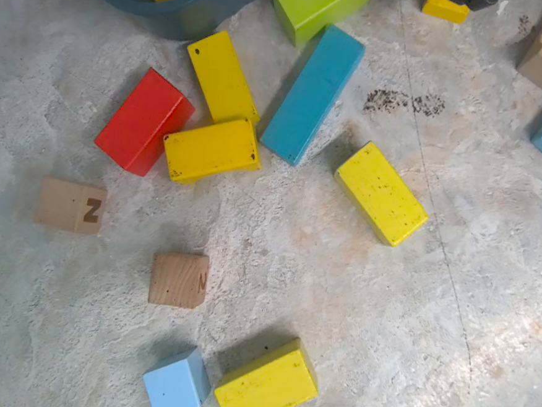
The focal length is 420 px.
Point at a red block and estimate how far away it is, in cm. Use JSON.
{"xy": [156, 109], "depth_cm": 26.5}
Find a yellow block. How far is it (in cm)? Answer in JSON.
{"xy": [271, 385], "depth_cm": 25.4}
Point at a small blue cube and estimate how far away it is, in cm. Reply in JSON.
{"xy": [177, 383], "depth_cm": 25.5}
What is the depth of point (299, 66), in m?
0.294
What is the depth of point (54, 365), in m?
0.286
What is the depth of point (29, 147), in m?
0.295
